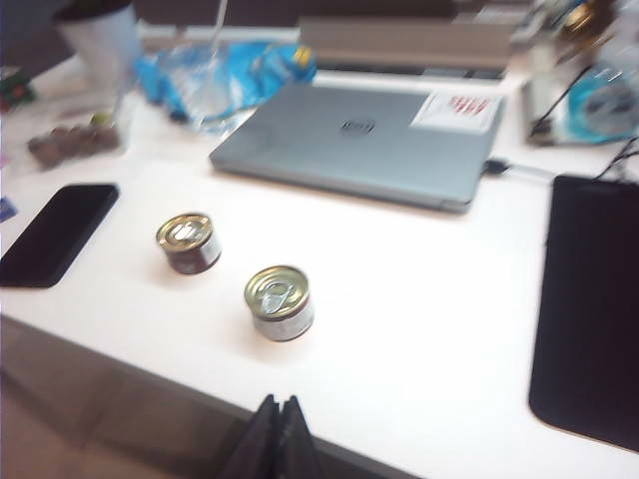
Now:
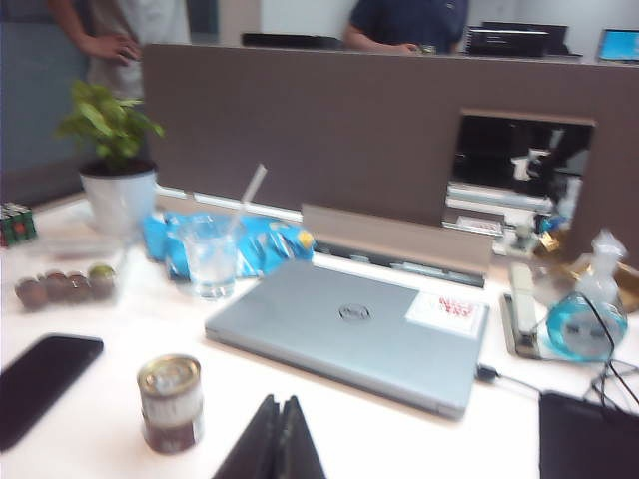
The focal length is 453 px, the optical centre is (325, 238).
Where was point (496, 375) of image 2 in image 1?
[508, 166]
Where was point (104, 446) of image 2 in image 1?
[133, 272]
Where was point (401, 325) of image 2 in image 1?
[407, 131]
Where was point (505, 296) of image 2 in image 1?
[523, 85]
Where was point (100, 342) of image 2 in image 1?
[115, 186]
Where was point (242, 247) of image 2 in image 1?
[239, 77]
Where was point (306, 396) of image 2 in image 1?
[310, 212]
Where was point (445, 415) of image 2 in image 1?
[450, 210]
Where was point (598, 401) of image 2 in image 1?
[615, 178]
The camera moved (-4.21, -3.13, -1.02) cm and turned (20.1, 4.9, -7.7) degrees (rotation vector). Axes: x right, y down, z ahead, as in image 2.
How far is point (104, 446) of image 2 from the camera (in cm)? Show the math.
Match in image 1: (133, 272)
Lens distortion: small
With the camera's turn undone = (133, 272) rotated by (-20.1, -4.9, 7.7) degrees = (51, 415)
Parallax in x = 51 - 104 = -53 px
Pixels from centre = 51 - 325 = -274 px
Depth = (focal length * move right - pixels from centre * move ahead) / parallax = (453 * (-4.21) - (-274) * (-1.02)) / (-53) = (-1907.13 - 279.48) / (-53) = -2186.61 / (-53) = 41.3 cm
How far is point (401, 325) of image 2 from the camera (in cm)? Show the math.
Match in image 1: (407, 131)
Lens distortion: small
With the camera's turn undone = (407, 131) rotated by (-20.1, -4.9, 7.7) degrees = (369, 301)
Parallax in x = 369 - 401 = -32 px
Pixels from centre = 369 - 325 = 44 px
Depth = (focal length * move right - pixels from centre * move ahead) / parallax = (453 * (-4.21) - 44 * (-1.02)) / (-32) = (-1907.13 - (-44.88)) / (-32) = -1862.25 / (-32) = 58.2 cm
